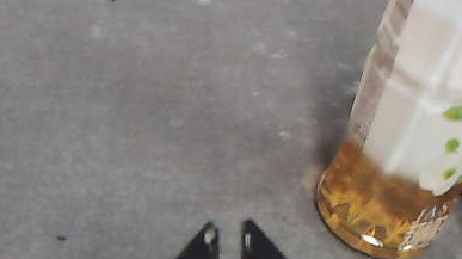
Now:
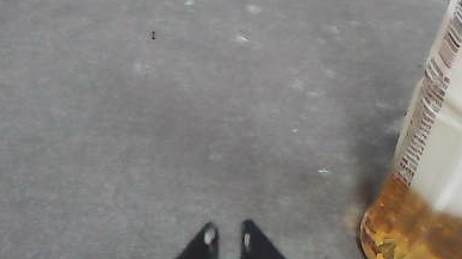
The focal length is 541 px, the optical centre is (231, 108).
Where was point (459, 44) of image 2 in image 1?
[407, 13]
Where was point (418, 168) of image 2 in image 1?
[370, 132]
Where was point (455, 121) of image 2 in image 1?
[404, 87]
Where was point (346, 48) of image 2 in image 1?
[310, 8]
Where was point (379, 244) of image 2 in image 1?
[334, 204]
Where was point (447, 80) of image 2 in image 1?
[396, 48]
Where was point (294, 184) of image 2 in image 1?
[254, 148]
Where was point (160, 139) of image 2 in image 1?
[120, 105]
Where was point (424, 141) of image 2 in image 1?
[375, 106]
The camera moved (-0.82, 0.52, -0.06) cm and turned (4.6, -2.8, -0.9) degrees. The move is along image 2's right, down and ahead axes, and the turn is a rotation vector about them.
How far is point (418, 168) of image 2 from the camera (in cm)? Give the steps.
In image 1: (370, 132)
Lens distortion: small
Without the rotation = (370, 132) rotated by (-4.6, 2.8, 0.9) degrees = (399, 179)
Disparity in x = 399 − 418 = -19 px
Pixels from centre = 399 − 231 = 168 px
Depth = (focal length × move right − pixels from centre × move ahead) ÷ disparity = (541 × (-0.82) − 168 × (-0.06)) ÷ (-19) = (-443.62 − (-10.08)) ÷ (-19) = -433.54 ÷ (-19) = 22.8 cm
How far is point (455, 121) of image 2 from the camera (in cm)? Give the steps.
In image 1: (404, 87)
Lens distortion: small
Without the rotation = (404, 87) rotated by (-4.6, 2.8, 0.9) degrees = (434, 133)
Disparity in x = 434 − 455 = -21 px
Pixels from centre = 434 − 231 = 203 px
Depth = (focal length × move right − pixels from centre × move ahead) ÷ disparity = (541 × (-0.82) − 203 × (-0.06)) ÷ (-21) = (-443.62 − (-12.18)) ÷ (-21) = -431.44 ÷ (-21) = 20.5 cm
